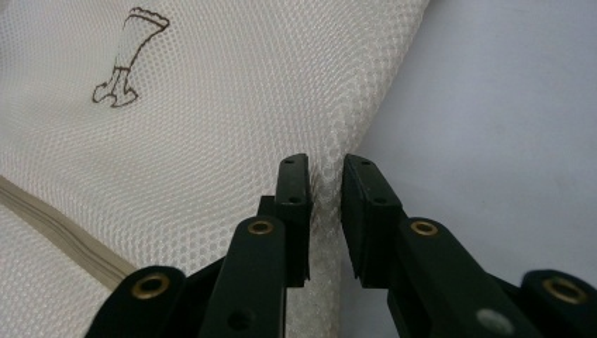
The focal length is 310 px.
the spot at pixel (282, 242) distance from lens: 0.06 m.
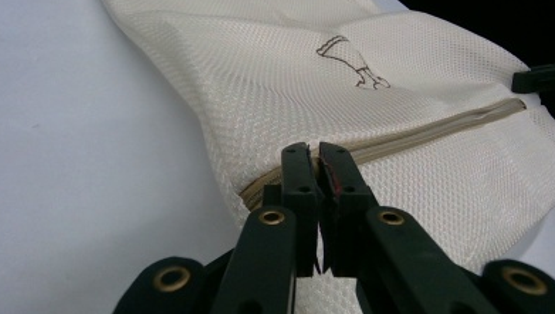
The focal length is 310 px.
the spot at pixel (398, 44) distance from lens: 0.34 m.
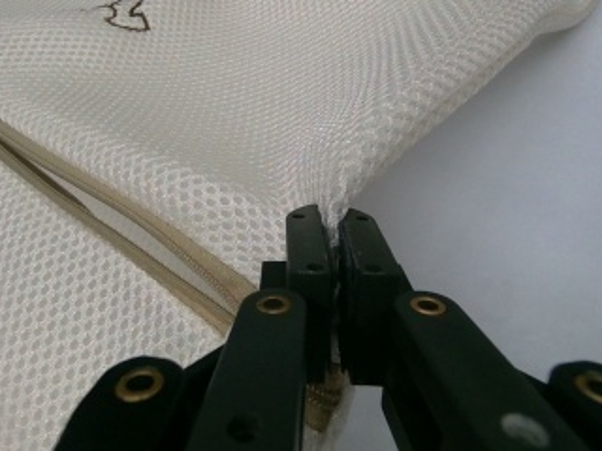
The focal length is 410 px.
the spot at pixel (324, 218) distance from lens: 0.11 m.
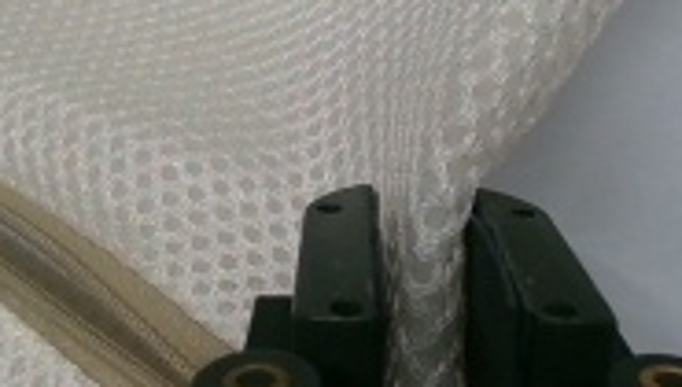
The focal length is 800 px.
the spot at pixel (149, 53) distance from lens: 0.16 m.
